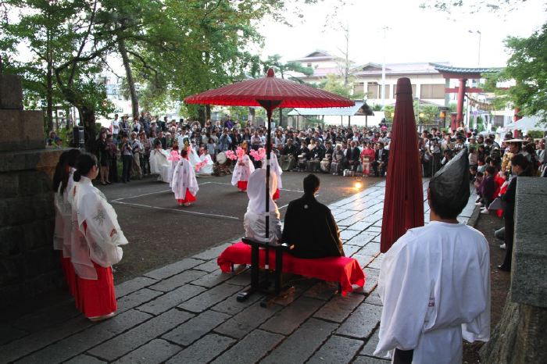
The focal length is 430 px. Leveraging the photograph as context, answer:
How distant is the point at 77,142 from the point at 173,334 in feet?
27.7

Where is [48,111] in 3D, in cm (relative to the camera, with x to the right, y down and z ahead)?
(-669, -210, 1265)

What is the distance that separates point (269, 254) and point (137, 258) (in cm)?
229

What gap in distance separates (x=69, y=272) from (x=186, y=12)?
40.4ft

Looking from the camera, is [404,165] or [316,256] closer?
[404,165]

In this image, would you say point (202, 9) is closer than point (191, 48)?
No

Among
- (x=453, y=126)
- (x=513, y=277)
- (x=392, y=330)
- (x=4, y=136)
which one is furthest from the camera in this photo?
(x=453, y=126)

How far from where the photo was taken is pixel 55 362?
11.9ft

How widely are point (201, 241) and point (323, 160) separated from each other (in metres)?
11.4

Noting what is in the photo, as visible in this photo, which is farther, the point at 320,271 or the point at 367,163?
the point at 367,163

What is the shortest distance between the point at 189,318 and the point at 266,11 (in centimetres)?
1584

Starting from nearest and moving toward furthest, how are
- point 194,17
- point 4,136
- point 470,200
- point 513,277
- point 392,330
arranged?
point 513,277 < point 392,330 < point 4,136 < point 470,200 < point 194,17

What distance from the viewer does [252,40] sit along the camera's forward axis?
2162cm

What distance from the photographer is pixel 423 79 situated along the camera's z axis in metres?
39.9

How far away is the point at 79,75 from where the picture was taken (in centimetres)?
1303

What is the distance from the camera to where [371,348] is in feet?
12.8

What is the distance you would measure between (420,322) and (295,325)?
2.41 meters

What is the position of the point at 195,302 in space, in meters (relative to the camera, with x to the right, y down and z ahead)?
(-0.89, 1.38, 4.87)

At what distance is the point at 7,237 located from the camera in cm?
466

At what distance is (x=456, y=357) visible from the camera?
2281 millimetres

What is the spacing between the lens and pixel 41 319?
4.46m

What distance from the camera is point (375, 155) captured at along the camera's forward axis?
57.2 ft

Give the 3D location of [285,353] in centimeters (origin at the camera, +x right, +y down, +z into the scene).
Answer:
(11, 153, 380)
